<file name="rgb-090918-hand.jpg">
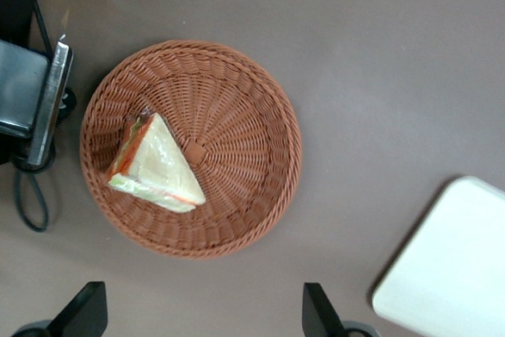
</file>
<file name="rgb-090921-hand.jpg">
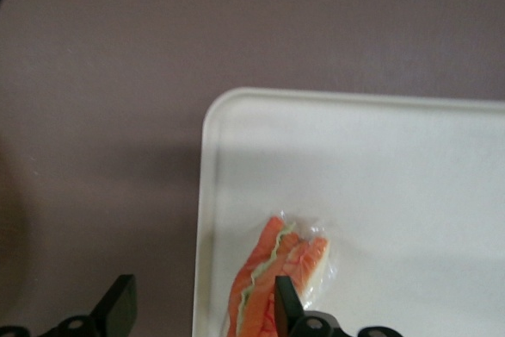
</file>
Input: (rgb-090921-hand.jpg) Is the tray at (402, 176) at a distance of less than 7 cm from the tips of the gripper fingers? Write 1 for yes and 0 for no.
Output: 0
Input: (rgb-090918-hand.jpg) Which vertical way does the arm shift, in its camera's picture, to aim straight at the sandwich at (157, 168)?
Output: up
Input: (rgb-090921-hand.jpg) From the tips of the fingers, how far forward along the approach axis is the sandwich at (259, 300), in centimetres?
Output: around 3.7 cm
